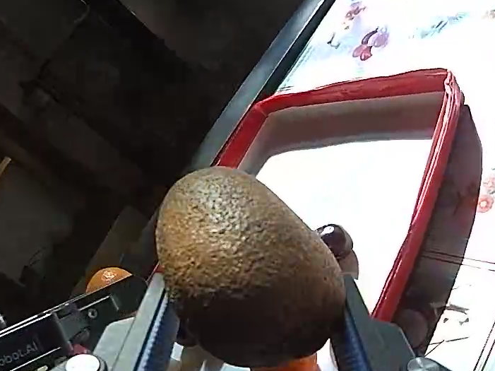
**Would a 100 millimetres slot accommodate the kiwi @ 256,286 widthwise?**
Yes

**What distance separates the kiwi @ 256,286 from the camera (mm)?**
98 millimetres

